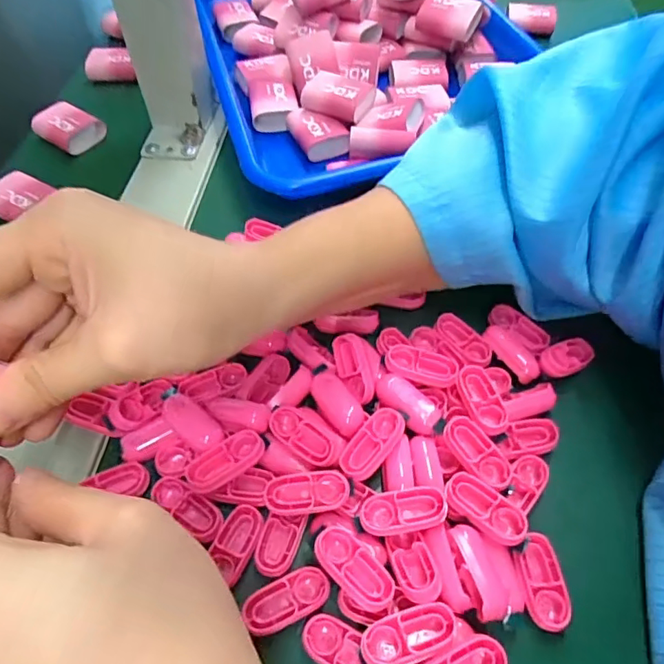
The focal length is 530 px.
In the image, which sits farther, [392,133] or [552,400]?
[392,133]

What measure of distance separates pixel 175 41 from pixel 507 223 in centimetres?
24.8

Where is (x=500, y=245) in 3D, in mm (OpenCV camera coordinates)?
(76, -39, 237)

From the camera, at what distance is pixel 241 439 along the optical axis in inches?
8.90

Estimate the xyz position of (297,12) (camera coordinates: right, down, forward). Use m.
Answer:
(-0.027, -0.244, 0.403)

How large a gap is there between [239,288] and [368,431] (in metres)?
0.084

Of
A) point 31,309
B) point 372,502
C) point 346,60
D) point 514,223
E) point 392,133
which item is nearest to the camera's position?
point 31,309

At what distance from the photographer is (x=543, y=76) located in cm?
24.8

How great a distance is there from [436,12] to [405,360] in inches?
11.49

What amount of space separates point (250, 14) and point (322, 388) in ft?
1.217

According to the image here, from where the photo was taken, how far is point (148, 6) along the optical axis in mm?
317

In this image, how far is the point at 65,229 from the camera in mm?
169

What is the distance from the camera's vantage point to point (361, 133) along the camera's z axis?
1.084 feet

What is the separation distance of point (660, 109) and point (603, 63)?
64 millimetres

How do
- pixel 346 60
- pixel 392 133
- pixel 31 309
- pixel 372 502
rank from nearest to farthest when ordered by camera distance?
pixel 31 309 → pixel 372 502 → pixel 392 133 → pixel 346 60

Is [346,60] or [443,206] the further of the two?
[346,60]

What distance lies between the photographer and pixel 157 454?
235 mm

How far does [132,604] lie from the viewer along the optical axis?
13.0 centimetres

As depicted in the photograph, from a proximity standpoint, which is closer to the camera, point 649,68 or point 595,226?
point 649,68

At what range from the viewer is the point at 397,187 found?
0.793ft

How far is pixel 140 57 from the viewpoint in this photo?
342 mm

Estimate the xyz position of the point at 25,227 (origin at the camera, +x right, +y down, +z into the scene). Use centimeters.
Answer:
(-9.7, -3.3, 16.7)

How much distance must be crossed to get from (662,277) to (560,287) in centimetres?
4.4
